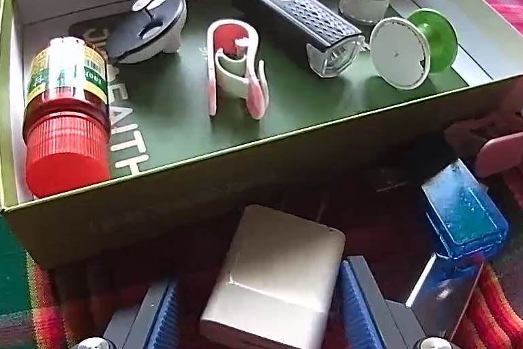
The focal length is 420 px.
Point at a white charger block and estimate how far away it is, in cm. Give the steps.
Location: (272, 285)
Edges: (221, 269), (331, 301)
Apparent size = √((331 - 221)² + (301 - 269)²) = 115 px
Real size ≈ 3.1 cm
Distance = focal length × real size / apparent size = 420 × 3.1 / 115 = 11.3 cm
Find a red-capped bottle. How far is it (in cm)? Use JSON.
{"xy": [67, 119], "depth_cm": 11.8}
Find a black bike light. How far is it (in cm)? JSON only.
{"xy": [299, 22], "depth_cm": 17.6}
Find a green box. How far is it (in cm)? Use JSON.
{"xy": [192, 200], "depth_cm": 12.2}
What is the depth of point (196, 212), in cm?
12.8
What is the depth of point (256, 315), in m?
0.102
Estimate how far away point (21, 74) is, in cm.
16.5
